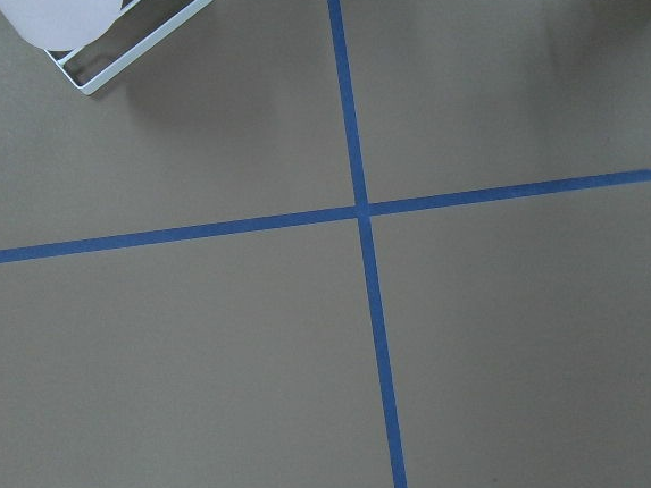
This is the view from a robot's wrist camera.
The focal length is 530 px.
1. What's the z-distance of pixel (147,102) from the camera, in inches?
About 16.6 inches.
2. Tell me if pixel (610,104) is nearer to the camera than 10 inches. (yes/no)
No.
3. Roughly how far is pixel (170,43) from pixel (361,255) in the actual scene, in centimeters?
About 22.9 centimeters.
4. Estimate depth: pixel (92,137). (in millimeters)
About 417 millimeters.
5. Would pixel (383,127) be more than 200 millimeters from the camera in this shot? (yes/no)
Yes.
